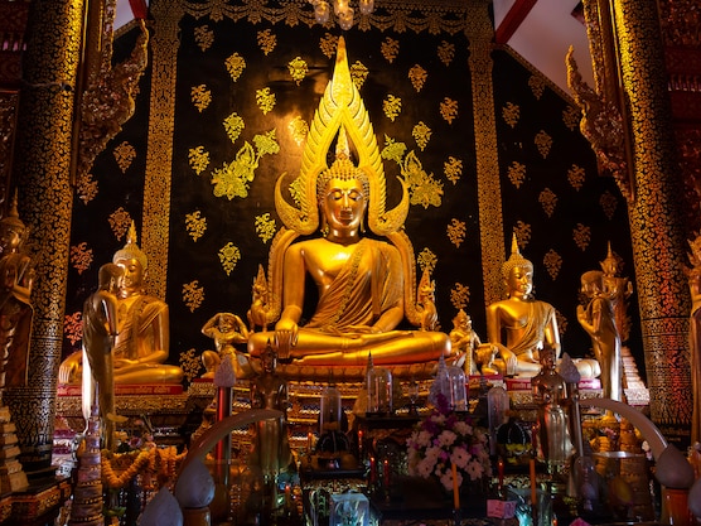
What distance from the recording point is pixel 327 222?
20.7ft

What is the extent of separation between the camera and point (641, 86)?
15.0ft

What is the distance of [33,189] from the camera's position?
12.2 feet

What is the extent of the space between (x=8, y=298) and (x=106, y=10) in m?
2.54

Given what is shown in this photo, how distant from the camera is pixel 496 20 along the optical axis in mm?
7131

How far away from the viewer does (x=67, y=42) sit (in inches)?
158

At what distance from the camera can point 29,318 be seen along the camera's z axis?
3.25 m

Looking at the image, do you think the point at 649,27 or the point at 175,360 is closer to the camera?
the point at 649,27

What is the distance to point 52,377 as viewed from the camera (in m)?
3.59

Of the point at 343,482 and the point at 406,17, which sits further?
the point at 406,17

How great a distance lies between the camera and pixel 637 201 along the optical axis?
451 centimetres

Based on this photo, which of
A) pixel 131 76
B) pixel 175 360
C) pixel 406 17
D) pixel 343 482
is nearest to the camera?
pixel 343 482

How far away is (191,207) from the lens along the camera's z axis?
628cm

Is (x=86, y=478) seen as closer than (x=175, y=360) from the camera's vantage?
Yes

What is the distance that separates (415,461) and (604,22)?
4.05 m

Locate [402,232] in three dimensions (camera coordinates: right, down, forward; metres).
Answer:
(0.54, -0.31, 6.37)

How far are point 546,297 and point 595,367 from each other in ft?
4.34

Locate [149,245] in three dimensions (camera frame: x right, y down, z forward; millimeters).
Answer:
(-1999, -175, 6054)

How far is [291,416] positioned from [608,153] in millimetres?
3142

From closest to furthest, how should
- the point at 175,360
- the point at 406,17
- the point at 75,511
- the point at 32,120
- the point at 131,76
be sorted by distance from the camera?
1. the point at 75,511
2. the point at 32,120
3. the point at 131,76
4. the point at 175,360
5. the point at 406,17

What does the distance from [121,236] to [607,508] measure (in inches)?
199

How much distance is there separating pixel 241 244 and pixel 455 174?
2.45m

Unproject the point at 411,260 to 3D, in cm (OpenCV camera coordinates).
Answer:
(62, -3, 626)
